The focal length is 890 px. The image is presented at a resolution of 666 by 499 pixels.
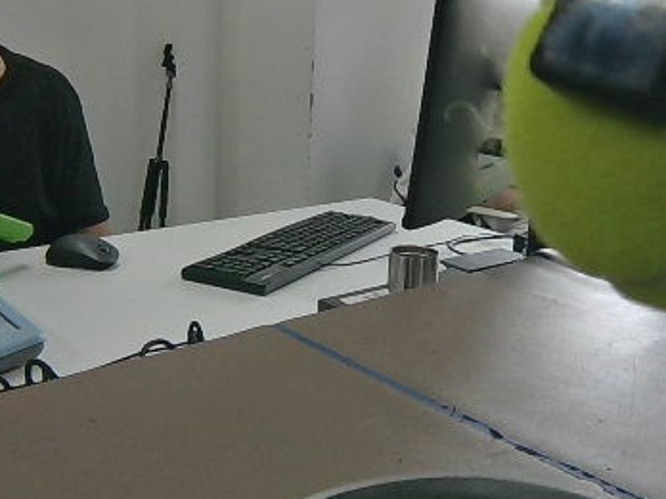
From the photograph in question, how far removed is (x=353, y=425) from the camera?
2.096ft

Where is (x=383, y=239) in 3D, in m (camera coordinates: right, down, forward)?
(0.084, -0.016, 1.473)

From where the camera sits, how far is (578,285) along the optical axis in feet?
3.254

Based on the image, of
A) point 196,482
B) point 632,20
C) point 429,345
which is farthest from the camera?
point 429,345

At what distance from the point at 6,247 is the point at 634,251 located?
1279 millimetres

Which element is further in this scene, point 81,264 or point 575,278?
point 81,264

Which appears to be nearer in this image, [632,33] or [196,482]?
[632,33]

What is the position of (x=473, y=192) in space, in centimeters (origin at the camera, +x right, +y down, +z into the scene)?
(19.2, -7.9, 121.0)

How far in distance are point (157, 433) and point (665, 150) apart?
0.505m

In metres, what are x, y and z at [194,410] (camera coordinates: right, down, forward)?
(-0.101, 0.117, 0.654)

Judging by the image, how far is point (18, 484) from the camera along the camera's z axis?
1.797 feet

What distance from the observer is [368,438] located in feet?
2.036

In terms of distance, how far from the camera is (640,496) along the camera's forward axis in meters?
0.558

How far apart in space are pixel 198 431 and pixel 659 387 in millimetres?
377

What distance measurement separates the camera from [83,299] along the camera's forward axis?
1.148 metres

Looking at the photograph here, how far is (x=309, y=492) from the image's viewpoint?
55.2 centimetres

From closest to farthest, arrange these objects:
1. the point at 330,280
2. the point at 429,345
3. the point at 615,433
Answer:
the point at 615,433 < the point at 429,345 < the point at 330,280

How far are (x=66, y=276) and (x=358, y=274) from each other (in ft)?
1.331

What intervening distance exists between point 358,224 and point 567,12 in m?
1.340

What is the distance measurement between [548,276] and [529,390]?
1.102ft

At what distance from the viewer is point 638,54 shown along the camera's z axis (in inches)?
6.39

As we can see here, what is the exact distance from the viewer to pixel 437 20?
1.011m
